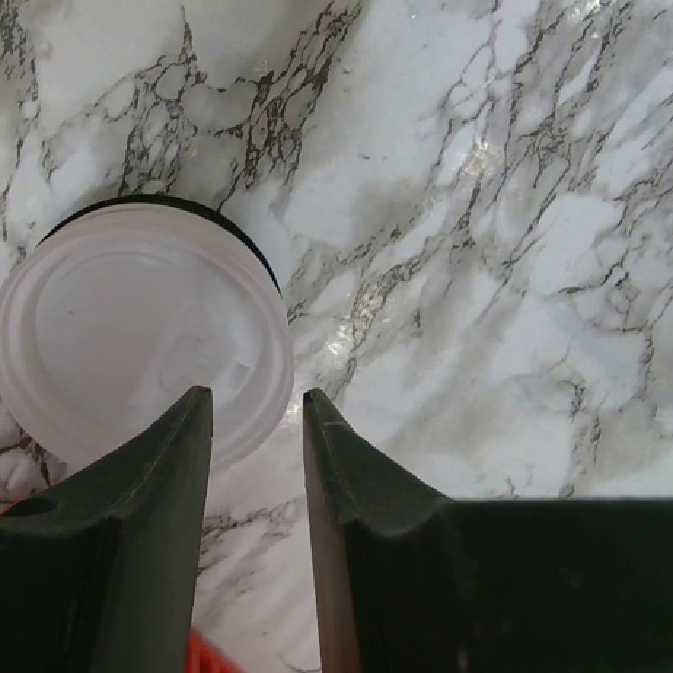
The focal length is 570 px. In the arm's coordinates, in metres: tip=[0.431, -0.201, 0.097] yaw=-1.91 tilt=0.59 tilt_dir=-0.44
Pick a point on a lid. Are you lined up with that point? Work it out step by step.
Lid: at (143, 331)
Going straight down, the gripper lands at: (253, 358)
Error right in the picture ~ -0.033 m
Error up in the picture ~ 0.010 m
Picture right, in the arm's axes = (cos(yaw), sin(yaw)) = (cos(-1.91), sin(-1.91)) = (-0.333, -0.943)
Picture up, in the arm's axes = (-sin(yaw), cos(yaw)) = (0.943, -0.333)
Move = error right * picture right + error up * picture up = -0.033 * (-0.333, -0.943) + 0.010 * (0.943, -0.333) = (0.020, 0.028) m
New position = tip + move = (0.431, -0.201) + (0.020, 0.028) = (0.451, -0.173) m
Length of the move = sqrt(0.020**2 + 0.028**2) = 0.034 m
Lined up (within 0.02 m)? 0.034 >= 0.02, so no
